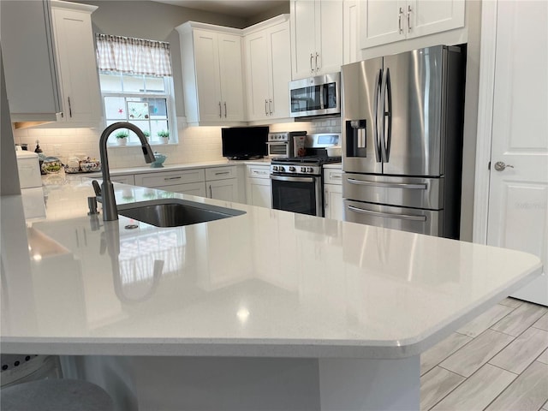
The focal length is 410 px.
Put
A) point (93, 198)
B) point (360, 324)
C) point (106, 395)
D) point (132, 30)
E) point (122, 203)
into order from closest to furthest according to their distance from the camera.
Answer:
point (360, 324) < point (106, 395) < point (93, 198) < point (122, 203) < point (132, 30)

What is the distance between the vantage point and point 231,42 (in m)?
5.13

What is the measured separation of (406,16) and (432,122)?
89 cm

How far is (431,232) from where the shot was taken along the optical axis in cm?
301

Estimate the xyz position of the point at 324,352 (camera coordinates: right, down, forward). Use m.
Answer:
(0.08, 0.22, 0.63)

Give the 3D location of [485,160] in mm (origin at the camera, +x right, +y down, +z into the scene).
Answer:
(1474, -313, 2875)

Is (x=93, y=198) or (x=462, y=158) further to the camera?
(x=462, y=158)

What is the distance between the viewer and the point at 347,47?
13.0 ft

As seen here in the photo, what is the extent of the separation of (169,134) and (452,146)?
3429 millimetres

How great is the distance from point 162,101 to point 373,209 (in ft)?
10.1

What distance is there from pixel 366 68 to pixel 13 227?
263 centimetres

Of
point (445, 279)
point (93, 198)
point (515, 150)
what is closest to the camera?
point (445, 279)

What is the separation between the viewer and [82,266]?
1.03m

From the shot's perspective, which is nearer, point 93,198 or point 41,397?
point 41,397

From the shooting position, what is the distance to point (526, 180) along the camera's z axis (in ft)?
8.89

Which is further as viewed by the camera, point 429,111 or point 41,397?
point 429,111

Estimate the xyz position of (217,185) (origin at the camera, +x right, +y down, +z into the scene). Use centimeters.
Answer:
(-67, -24, 489)

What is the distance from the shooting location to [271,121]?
5055 millimetres

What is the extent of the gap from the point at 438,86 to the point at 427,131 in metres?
0.30

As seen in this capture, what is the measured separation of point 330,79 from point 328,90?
111mm

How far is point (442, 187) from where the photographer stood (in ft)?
9.70

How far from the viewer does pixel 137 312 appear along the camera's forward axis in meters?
0.75

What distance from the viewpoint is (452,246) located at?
1076 millimetres
